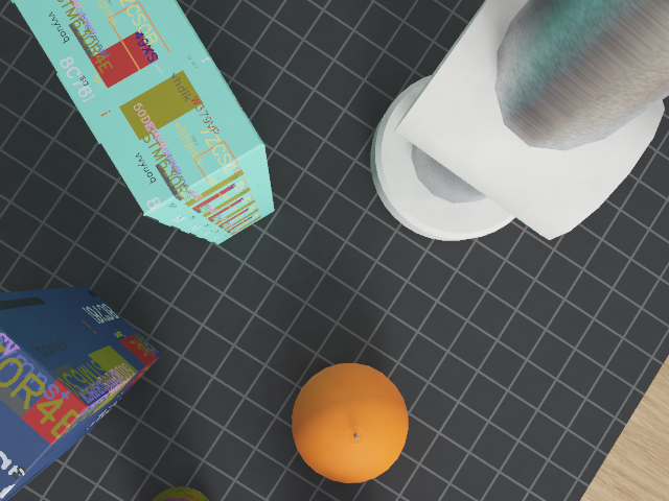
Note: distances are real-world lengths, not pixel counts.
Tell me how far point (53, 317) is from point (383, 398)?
0.212 meters

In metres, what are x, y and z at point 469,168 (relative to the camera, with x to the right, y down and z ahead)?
(0.070, -0.042, 0.355)

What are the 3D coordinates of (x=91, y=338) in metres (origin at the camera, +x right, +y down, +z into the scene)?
(-0.145, 0.053, 0.410)

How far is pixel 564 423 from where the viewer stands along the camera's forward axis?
535mm

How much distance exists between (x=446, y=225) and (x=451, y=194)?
0.034 metres

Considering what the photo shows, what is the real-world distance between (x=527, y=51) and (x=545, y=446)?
345 mm

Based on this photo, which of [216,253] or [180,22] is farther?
[216,253]

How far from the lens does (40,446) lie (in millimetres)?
316

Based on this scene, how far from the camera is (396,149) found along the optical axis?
1.626ft

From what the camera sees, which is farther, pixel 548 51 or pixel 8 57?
pixel 8 57

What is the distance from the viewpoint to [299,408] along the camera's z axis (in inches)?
18.40

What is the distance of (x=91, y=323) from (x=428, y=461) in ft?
0.882

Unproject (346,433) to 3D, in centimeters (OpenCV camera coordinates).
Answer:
(0.8, 11.9, 44.7)

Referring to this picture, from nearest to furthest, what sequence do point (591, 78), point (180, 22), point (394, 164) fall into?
point (180, 22), point (591, 78), point (394, 164)

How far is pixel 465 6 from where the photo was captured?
53.8 cm

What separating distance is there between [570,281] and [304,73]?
26.2 cm

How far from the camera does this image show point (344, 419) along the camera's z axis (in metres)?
0.448

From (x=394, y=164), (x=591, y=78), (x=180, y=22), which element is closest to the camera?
(x=180, y=22)

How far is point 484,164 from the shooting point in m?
0.346

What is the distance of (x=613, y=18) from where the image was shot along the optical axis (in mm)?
249

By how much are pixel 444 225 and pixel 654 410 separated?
3.533 ft

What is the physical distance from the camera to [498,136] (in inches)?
13.08

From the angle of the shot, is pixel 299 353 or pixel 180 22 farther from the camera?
pixel 299 353
